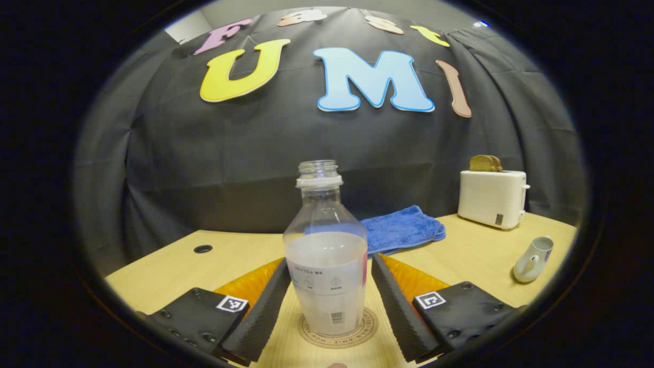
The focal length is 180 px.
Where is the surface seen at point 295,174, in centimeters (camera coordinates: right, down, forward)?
(-8.8, -2.9, 47.2)

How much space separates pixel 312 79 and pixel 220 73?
37.2cm

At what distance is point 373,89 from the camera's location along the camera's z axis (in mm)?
441

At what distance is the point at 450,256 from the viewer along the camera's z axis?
0.849ft

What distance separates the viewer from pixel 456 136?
47.9cm

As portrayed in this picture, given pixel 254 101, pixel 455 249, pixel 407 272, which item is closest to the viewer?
pixel 407 272

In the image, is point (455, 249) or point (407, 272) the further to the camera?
point (455, 249)

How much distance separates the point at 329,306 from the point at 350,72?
0.611 meters

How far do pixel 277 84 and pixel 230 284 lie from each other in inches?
22.47

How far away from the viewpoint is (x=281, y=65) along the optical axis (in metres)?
0.435

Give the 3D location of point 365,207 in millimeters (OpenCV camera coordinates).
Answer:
(112, 77, 488)

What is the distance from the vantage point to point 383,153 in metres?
0.468

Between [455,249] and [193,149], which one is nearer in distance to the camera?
[455,249]

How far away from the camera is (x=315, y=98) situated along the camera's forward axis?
1.474 ft

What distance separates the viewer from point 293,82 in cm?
44.3

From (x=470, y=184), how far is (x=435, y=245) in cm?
26.9

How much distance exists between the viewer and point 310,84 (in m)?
0.445

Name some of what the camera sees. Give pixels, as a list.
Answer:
- water bottle (326, 257)
- coaster (338, 334)
